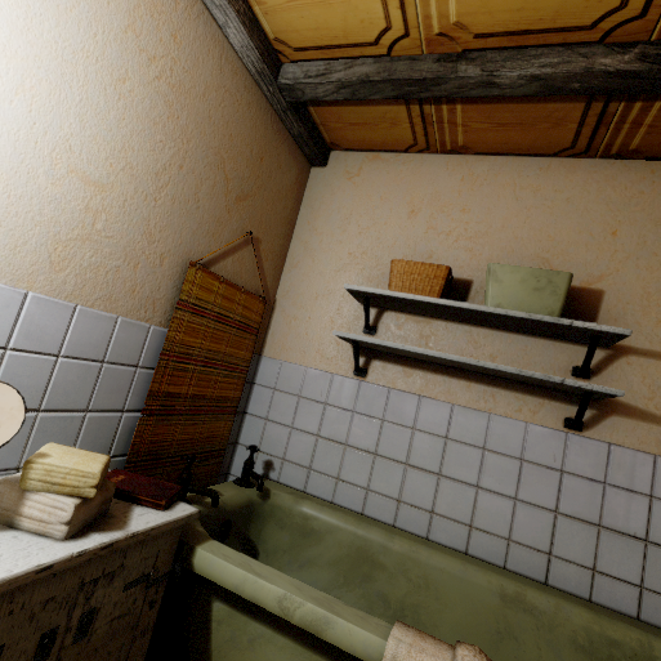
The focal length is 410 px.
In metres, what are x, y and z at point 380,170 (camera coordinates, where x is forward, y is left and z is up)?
(2.61, -0.32, 1.04)

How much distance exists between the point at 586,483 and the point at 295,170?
2.32 metres

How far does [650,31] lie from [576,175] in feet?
2.73

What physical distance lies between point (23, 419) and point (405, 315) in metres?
1.84

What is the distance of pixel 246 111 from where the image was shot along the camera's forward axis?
79.5 inches

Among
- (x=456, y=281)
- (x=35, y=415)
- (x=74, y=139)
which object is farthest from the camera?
(x=456, y=281)

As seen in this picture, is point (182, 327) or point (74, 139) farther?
point (182, 327)

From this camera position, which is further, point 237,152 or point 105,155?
point 237,152

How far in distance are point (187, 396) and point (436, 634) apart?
1.55 meters

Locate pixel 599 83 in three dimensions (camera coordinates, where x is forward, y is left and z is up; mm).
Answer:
(1586, -1064, 983)

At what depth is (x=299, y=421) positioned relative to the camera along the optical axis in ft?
8.14

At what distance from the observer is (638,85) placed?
1558mm

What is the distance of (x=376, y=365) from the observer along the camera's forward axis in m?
2.39

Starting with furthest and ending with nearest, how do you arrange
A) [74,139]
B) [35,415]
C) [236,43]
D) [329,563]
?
1. [329,563]
2. [236,43]
3. [35,415]
4. [74,139]

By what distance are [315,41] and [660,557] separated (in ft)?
9.01

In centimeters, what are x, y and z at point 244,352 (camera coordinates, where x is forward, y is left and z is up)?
(241, 51, -12)

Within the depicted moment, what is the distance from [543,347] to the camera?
2.13m

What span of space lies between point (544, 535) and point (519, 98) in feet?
6.73

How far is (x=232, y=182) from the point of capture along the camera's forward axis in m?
2.04

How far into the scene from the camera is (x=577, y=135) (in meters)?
2.06

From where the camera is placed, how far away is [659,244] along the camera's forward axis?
6.72 ft

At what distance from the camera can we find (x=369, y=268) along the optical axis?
251cm

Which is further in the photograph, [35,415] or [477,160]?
[477,160]
